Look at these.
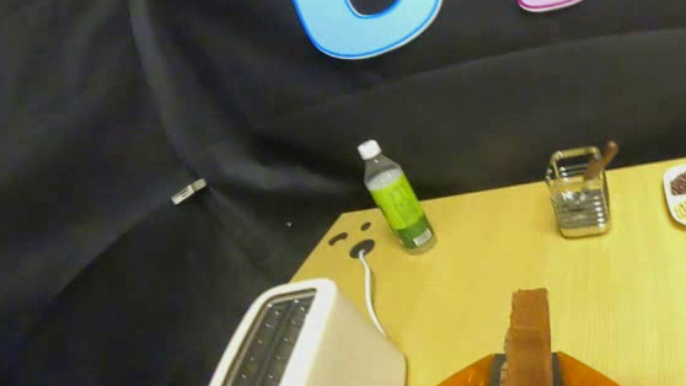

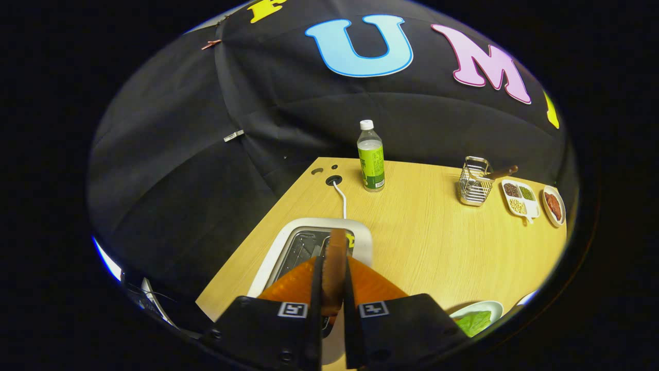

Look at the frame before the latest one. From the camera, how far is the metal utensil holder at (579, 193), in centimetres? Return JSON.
{"result_cm": 45.5}
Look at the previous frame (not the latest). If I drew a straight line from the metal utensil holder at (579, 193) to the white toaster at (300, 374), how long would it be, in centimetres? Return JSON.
{"result_cm": 41.7}
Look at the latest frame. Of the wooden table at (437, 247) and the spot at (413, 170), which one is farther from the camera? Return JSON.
{"result": "spot at (413, 170)"}
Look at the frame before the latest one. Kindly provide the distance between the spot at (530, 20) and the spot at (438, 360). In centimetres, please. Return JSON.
{"result_cm": 58.5}
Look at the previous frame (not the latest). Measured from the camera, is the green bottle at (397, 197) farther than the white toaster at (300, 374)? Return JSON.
{"result": true}
